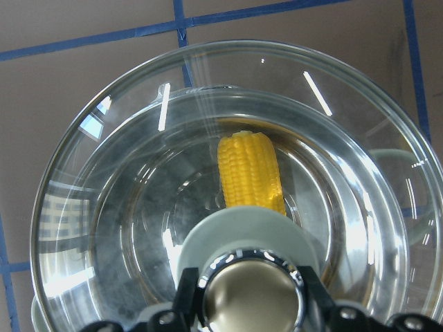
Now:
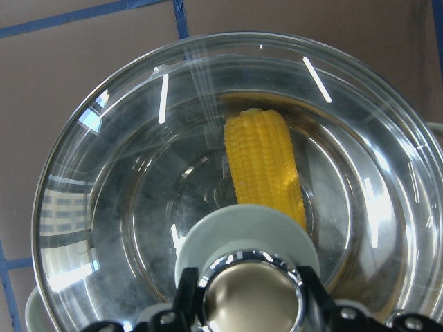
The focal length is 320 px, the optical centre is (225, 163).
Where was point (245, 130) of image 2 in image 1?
[235, 150]
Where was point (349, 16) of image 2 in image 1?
[335, 50]
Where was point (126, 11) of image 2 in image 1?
[134, 38]
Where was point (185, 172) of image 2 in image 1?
[182, 185]
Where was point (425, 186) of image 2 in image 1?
[389, 204]
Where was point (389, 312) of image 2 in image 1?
hidden
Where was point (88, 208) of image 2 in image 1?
[90, 213]
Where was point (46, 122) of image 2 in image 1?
[55, 135]
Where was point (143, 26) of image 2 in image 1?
[149, 52]
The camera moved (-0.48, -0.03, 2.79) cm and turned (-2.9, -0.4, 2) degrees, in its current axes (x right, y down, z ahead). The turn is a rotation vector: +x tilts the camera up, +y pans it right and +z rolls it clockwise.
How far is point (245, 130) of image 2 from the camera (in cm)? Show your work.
Match in image 1: (235, 150)
Lens distortion: small
Corrected for the turn = (235, 150) rotated by (2.9, 0.4, -2) degrees = (237, 133)
Disparity in x = 237 - 245 = -8 px, too small to triangulate
Estimated depth ≈ 22.5 cm
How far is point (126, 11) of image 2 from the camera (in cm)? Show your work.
Match in image 1: (134, 38)
Lens distortion: small
Corrected for the turn = (134, 38) rotated by (2.9, 0.4, -2) degrees = (130, 23)
Disparity in y = 23 - 11 = 12 px
Pixels from centre = 23 - 163 = -140 px
Depth = (focal length × move down - pixels from centre × move ahead) / disparity = (320 × (-0.03) - (-140) × 2.79) / 12 = (-9.6 - (-390.6)) / 12 = 381 / 12 = 31.8 cm
